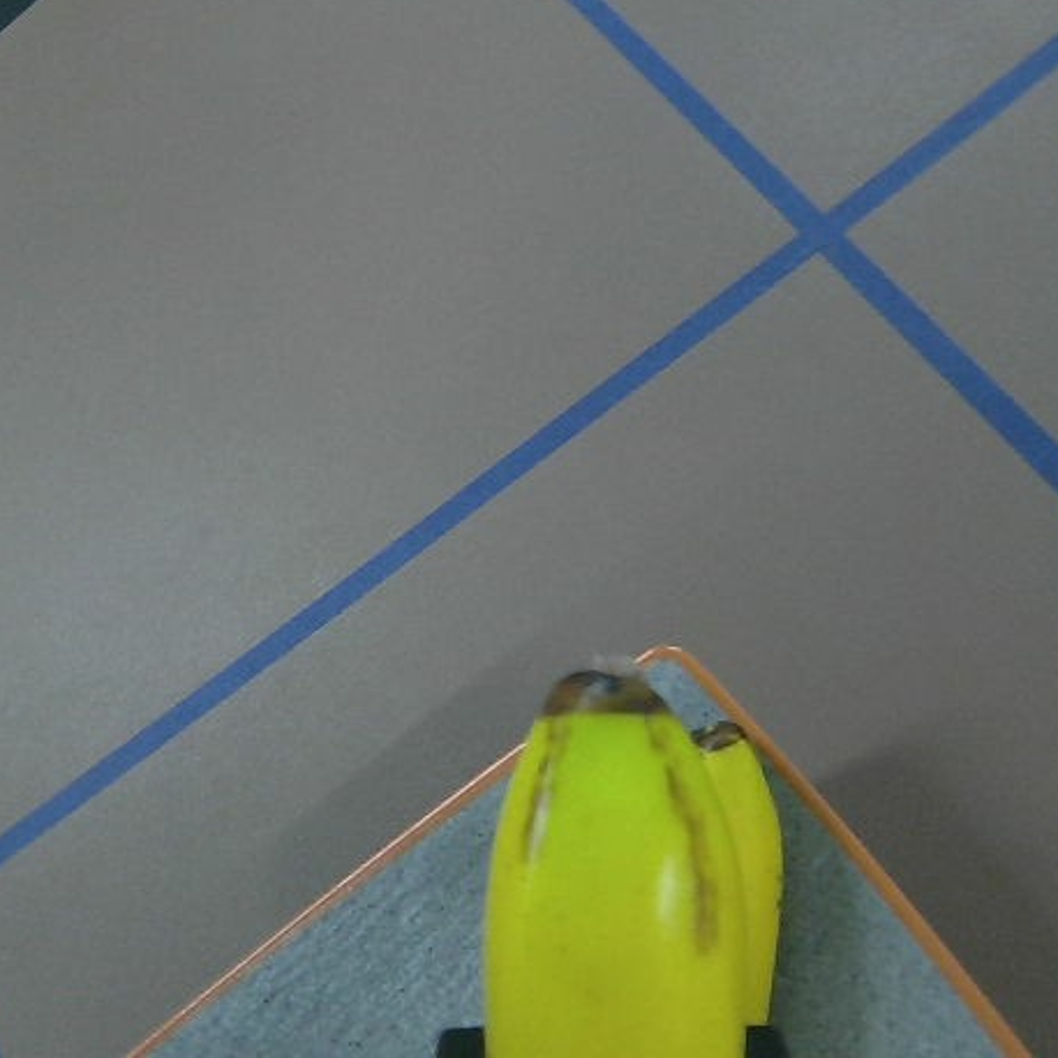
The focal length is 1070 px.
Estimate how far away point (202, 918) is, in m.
0.351
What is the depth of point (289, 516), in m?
0.387
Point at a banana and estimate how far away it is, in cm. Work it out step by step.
Pixel: (613, 955)
Opposite edges: (493, 865), (735, 865)
Apparent size = 735 - 493 = 242 px
True size ≈ 3.7 cm
Depth = focal length × true size / apparent size = 1070 × 3.7 / 242 = 16.4 cm
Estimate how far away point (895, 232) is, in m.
0.335
